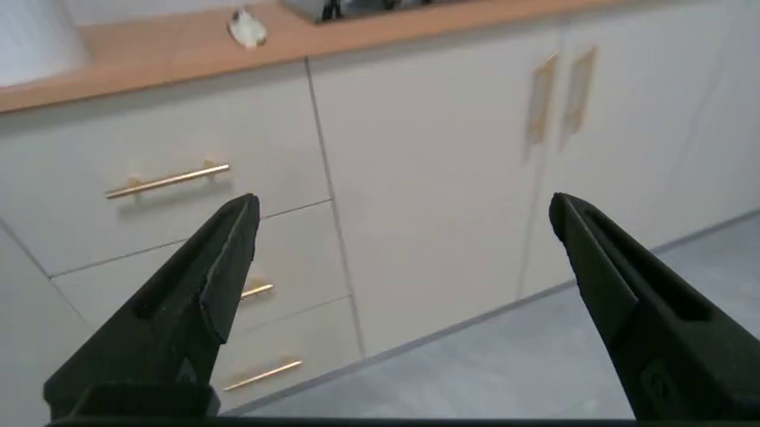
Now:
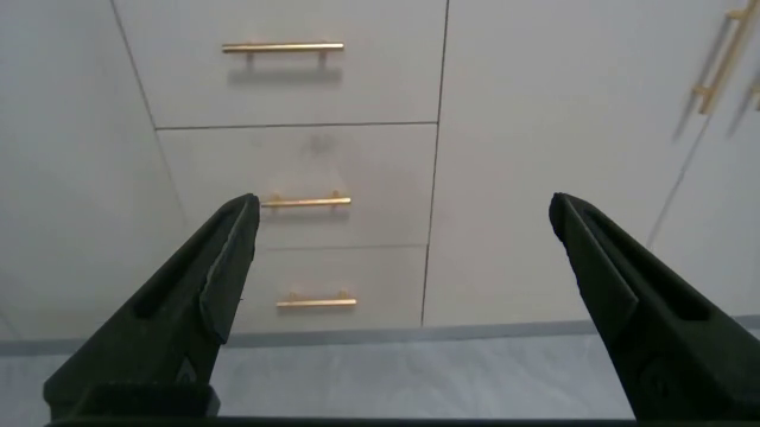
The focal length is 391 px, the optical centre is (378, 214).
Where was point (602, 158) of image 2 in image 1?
[473, 188]
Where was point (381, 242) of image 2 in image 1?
[309, 305]
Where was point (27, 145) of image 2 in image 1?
out of view
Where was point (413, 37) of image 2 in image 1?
[291, 142]
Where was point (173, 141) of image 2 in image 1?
[76, 284]
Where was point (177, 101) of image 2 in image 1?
[70, 249]
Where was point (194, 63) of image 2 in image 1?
[80, 213]
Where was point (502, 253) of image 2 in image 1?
[415, 279]
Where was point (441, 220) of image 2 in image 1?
[356, 272]
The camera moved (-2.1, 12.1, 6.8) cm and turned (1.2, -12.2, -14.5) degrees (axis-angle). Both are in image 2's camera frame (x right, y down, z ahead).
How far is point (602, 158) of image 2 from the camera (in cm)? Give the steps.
In image 1: (473, 188)
Lens distortion: small
Without the rotation = (473, 188) rotated by (-1.2, 12.2, 14.5) degrees = (569, 232)
Shift in y = 232 - 158 = 74 px
Pixels from centre = 232 - 214 = 18 px
Depth = (focal length · move down - pixels from centre · move ahead) / shift = (391 · 12.1 - 18 · 6.8) / 74 = (4731.1 - 122.4) / 74 = 4608.7 / 74 = 62.3 cm
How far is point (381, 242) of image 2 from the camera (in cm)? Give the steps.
In image 1: (309, 305)
Lens distortion: small
Without the rotation = (309, 305) rotated by (-1.2, 12.2, 14.5) degrees = (371, 302)
Shift in y = 302 - 242 = 60 px
Pixels from centre = 302 - 214 = 88 px
Depth = (focal length · move down - pixels from centre · move ahead) / shift = (391 · 12.1 - 88 · 6.8) / 60 = (4731.1 - 598.4) / 60 = 4132.7 / 60 = 68.9 cm
